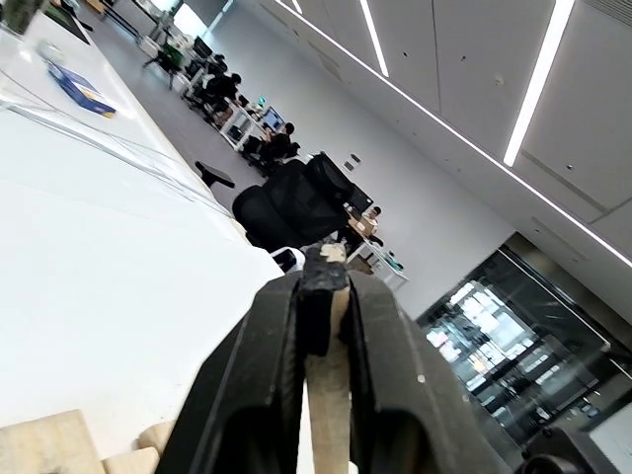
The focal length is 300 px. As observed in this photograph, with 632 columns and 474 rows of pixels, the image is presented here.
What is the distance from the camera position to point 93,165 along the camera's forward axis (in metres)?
0.470

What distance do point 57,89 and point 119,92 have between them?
0.305 m

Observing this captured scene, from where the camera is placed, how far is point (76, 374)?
23.2cm

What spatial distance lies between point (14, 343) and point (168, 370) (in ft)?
0.393

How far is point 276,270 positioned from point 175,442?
2.211 ft

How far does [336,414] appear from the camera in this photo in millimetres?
88

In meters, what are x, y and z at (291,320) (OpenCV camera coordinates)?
(-0.007, 0.015, 0.071)

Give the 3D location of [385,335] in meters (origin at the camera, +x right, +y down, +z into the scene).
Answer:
(0.013, 0.016, 0.062)

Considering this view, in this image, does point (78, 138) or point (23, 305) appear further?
point (78, 138)

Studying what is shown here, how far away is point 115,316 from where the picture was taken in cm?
29.7

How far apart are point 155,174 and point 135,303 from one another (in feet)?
1.259

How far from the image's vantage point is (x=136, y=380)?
0.869ft

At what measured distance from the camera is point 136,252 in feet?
1.285

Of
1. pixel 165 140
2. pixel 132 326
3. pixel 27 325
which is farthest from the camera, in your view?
pixel 165 140

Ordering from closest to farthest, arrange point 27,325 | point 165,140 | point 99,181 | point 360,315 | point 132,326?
point 360,315, point 27,325, point 132,326, point 99,181, point 165,140

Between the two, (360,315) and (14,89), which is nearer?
(360,315)

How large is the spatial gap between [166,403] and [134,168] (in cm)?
47.4

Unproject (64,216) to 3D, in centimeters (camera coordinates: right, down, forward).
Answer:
(-29.7, -4.7, 34.4)

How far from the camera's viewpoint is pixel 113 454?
21.0cm

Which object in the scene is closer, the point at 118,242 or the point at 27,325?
the point at 27,325

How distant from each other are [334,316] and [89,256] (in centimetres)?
36.4

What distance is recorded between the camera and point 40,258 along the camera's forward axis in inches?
11.11

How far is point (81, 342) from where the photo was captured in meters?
0.253
